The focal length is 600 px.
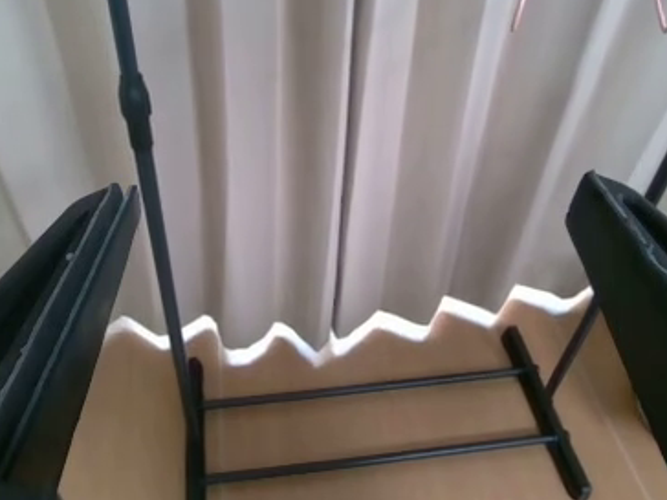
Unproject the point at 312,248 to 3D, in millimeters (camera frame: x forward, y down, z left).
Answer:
(1246, -5, 44)

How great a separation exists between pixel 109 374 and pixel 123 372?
3.3 cm

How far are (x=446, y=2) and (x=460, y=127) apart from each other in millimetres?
236

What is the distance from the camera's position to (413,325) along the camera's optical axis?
1523mm

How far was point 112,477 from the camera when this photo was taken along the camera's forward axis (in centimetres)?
121.6

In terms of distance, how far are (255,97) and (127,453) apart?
31.04 inches

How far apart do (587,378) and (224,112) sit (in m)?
1.052

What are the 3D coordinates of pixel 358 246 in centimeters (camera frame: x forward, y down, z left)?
(127.1, -0.9, -5.2)

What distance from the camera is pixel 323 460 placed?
4.144 feet

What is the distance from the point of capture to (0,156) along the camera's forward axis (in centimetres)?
99.0

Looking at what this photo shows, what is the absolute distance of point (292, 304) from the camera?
1.408 m

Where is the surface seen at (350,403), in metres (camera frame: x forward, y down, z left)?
(1.364, 0.344, -0.039)

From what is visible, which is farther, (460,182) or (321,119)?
(460,182)

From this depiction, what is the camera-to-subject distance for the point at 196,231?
46.65 inches

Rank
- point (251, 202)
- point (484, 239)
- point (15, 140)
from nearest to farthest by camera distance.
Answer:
point (15, 140)
point (251, 202)
point (484, 239)

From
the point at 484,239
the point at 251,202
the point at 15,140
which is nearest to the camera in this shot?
the point at 15,140

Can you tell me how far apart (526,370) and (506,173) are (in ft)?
1.573

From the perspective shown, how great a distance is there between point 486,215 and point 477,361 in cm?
36.8

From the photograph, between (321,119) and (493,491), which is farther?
(493,491)

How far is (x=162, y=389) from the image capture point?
4.466 feet

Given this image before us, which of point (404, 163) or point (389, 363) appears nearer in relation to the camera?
point (404, 163)

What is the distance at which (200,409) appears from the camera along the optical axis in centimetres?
130.6

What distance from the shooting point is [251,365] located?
142.1 cm
